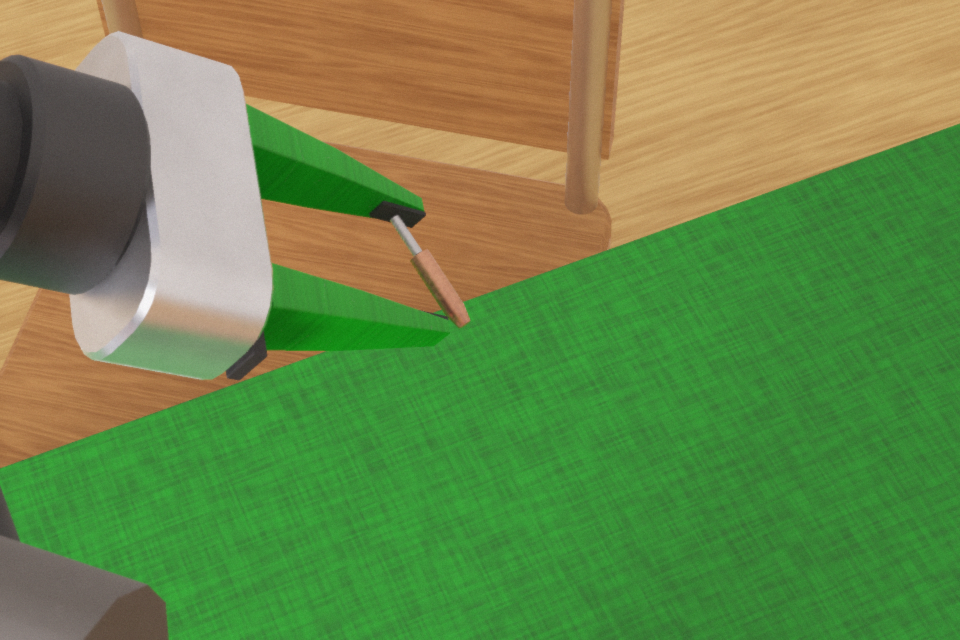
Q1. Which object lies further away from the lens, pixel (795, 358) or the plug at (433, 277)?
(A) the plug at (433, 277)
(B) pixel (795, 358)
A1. (B) pixel (795, 358)

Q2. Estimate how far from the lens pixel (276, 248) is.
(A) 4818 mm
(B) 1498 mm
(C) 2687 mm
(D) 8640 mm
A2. (B) 1498 mm

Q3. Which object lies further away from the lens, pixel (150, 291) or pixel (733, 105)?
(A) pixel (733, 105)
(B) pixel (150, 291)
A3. (A) pixel (733, 105)

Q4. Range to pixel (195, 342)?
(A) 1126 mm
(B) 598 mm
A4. (B) 598 mm

